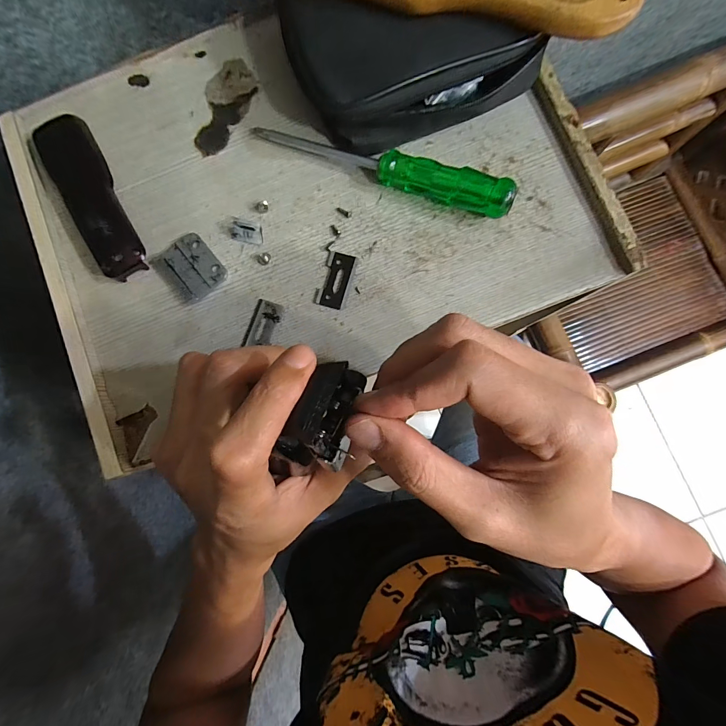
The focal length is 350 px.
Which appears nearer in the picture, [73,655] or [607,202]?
[607,202]

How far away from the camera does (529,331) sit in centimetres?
73.5

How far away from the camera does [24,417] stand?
1.405 feet

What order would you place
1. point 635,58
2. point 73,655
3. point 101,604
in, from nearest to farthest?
point 73,655 → point 101,604 → point 635,58

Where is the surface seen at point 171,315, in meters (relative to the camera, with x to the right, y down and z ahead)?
(-0.143, -0.035, 0.258)

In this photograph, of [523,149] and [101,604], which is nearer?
[523,149]

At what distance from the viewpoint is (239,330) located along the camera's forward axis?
10.07 inches

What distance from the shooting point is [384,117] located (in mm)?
235

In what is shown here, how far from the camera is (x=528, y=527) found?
14.1 cm

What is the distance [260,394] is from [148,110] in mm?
290

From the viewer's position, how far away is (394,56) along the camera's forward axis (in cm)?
21.9

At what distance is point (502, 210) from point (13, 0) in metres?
0.369

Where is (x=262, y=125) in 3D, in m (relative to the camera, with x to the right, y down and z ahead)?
(-0.077, -0.180, 0.269)

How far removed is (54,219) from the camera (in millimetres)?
265

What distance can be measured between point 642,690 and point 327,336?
30.8cm

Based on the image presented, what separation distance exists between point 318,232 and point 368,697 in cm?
34.0

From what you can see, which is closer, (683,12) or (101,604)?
(101,604)

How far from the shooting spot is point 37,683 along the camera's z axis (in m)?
0.321

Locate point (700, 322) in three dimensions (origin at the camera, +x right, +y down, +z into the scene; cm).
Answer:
(73.2, -8.7, 79.8)

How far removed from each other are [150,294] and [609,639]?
1.407ft

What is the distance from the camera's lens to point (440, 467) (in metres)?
0.139

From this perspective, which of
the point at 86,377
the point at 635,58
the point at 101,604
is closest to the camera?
the point at 86,377
